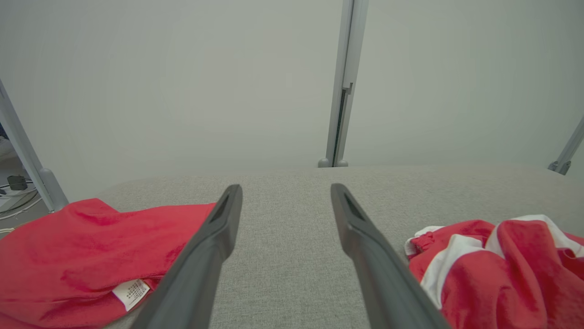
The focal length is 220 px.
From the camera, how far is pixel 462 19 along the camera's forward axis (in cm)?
62.5

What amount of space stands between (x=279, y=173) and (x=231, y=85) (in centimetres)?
36.8

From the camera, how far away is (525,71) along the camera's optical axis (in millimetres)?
714

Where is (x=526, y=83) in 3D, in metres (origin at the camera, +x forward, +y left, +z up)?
(0.737, -0.818, 0.320)

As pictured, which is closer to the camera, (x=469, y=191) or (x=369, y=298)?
(x=369, y=298)

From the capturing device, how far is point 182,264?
6.5cm

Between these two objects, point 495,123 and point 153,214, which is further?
point 495,123

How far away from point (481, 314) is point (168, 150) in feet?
2.695

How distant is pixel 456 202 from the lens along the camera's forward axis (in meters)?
0.365

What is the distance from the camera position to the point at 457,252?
19.6 centimetres

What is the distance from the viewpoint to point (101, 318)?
19.0 centimetres

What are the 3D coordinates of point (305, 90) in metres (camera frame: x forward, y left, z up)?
(0.698, -0.041, 0.264)

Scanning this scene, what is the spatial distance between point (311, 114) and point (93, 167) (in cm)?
75.9

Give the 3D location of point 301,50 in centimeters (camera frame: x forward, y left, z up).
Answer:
(64.0, -2.5, 36.1)

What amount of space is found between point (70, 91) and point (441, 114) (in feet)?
3.837

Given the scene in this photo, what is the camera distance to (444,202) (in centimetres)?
36.7

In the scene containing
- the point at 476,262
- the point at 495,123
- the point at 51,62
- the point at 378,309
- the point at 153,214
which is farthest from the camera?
the point at 495,123

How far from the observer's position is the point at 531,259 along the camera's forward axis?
194mm

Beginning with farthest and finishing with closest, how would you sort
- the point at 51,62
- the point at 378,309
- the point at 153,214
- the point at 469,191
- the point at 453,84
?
the point at 453,84
the point at 51,62
the point at 469,191
the point at 153,214
the point at 378,309

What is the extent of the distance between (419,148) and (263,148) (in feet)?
1.889

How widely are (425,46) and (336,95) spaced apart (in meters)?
0.294

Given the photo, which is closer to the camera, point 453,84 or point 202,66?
point 202,66

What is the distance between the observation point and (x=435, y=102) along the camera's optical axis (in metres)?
0.744
